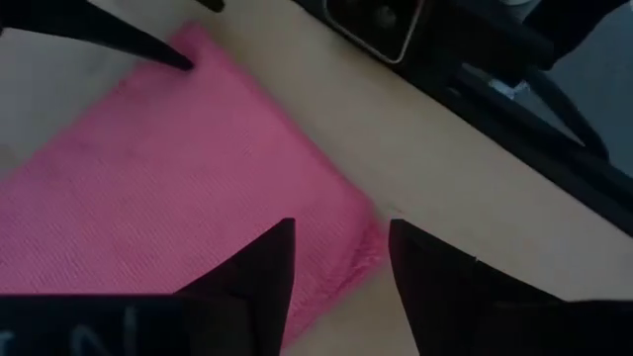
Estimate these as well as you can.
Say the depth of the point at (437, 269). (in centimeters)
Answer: 7.3 centimeters.
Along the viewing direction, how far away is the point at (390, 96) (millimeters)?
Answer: 134 millimeters.
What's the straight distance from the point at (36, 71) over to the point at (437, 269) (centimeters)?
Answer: 19.7 centimeters.
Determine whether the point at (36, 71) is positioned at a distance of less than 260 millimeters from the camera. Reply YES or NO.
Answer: YES.
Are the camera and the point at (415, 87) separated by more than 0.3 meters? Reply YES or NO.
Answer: NO.
